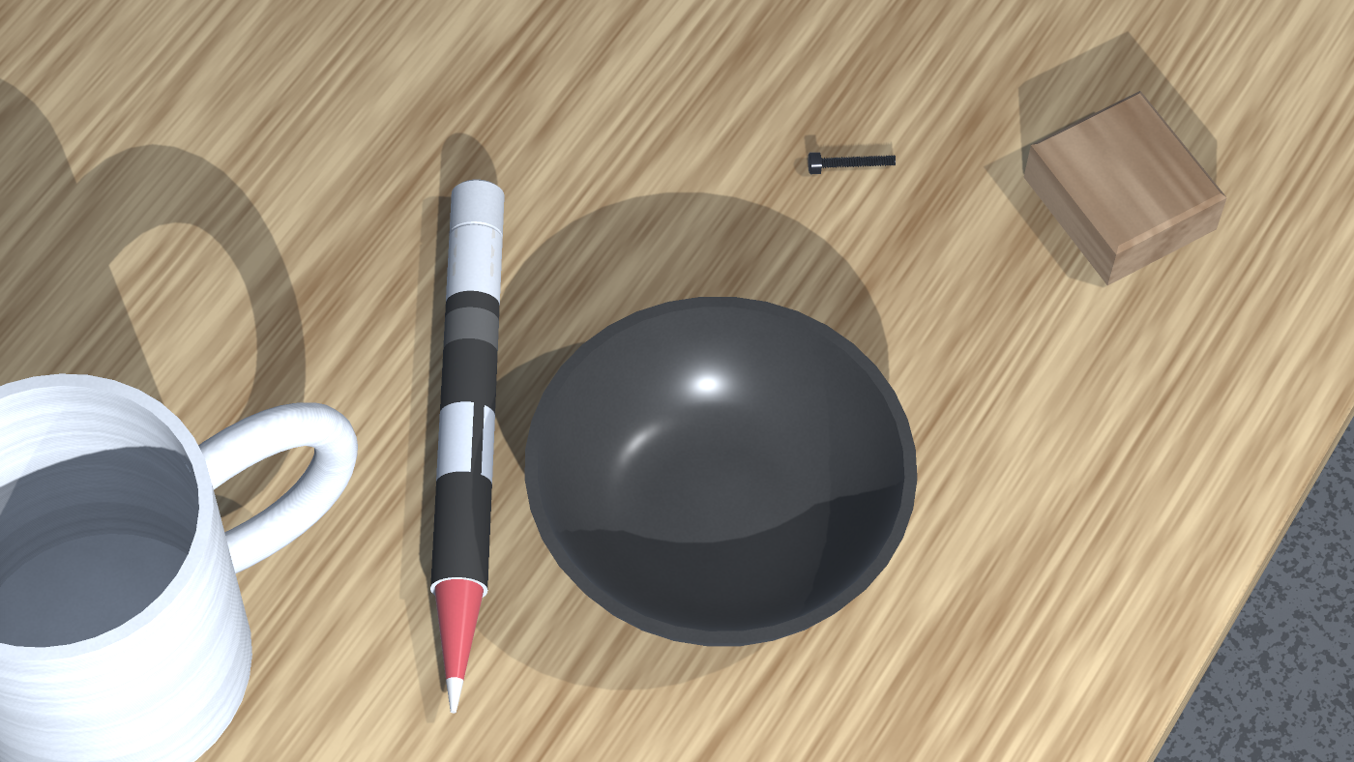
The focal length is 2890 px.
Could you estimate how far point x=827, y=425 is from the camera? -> Approx. 70.4 cm
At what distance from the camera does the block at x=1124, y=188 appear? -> Approx. 73.2 cm
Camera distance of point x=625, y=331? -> Approx. 69.6 cm
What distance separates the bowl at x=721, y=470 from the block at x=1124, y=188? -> Approx. 12.8 cm
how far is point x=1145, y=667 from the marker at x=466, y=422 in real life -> Approx. 17.3 cm
